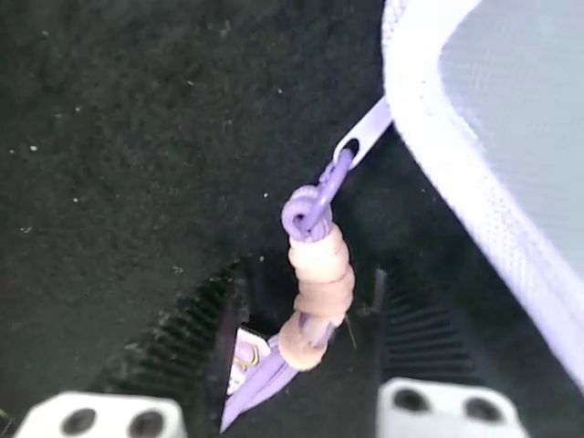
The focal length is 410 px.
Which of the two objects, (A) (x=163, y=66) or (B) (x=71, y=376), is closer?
(A) (x=163, y=66)

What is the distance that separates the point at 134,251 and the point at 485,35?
114mm

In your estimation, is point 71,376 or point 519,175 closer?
point 519,175

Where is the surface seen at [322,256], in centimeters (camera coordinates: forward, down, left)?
(10.4, 1.1, -0.9)

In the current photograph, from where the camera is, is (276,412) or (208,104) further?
(276,412)

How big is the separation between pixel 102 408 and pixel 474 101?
0.340 ft

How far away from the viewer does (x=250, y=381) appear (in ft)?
0.457

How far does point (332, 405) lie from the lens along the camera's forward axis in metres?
0.155

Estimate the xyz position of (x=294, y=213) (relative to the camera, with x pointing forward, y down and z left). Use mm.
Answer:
(102, 0, -2)

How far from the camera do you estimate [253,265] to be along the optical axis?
131mm

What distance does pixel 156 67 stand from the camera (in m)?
0.106

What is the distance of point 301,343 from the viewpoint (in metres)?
0.114

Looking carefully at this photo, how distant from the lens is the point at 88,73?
0.355ft

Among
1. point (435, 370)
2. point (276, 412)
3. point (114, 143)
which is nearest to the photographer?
point (435, 370)

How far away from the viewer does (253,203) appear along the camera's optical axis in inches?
4.78

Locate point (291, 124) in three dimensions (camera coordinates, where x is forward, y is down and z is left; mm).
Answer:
(110, -23, -1)

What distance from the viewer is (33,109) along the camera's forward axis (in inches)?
4.48

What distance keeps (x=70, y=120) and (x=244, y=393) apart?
0.100 meters

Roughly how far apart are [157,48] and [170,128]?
0.066 ft

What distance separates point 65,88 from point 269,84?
5.4 centimetres

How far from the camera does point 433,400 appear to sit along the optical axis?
0.075 m

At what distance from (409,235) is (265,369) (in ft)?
0.211

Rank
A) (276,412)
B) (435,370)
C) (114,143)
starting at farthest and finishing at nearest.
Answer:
(276,412)
(114,143)
(435,370)
